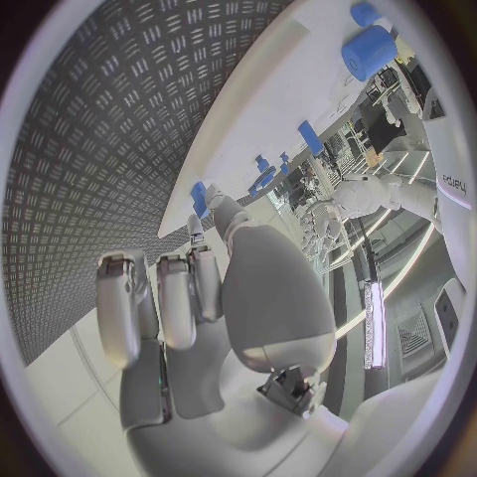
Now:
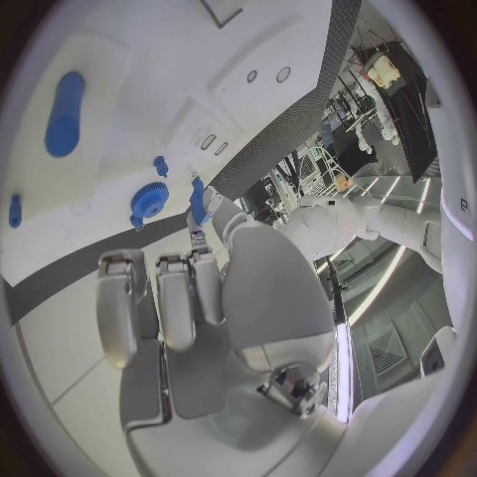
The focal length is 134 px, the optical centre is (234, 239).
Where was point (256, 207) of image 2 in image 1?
[291, 186]
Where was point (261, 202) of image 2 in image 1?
[296, 180]
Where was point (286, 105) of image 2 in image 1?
[337, 119]
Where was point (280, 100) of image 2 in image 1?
[336, 118]
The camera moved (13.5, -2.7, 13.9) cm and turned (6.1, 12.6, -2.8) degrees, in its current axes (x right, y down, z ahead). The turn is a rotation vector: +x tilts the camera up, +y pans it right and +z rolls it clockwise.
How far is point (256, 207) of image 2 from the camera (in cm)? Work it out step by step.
In image 1: (291, 186)
Lens distortion: too large to triangulate
Estimated depth ~ 188.8 cm
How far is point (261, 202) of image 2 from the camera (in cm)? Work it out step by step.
In image 1: (296, 180)
Lens distortion: too large to triangulate
Estimated depth ~ 183.0 cm
